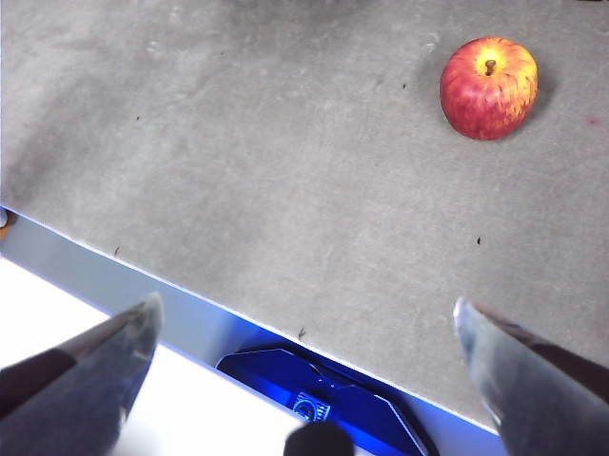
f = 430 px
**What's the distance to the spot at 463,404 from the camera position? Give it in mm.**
roughly 309 millimetres

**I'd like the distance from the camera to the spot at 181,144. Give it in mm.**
roughly 458 millimetres

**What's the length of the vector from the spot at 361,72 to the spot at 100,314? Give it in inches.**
roughly 13.8 inches

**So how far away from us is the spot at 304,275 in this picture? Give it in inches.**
roughly 14.7 inches

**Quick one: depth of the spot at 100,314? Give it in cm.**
roughly 42.8 centimetres

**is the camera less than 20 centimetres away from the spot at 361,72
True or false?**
false

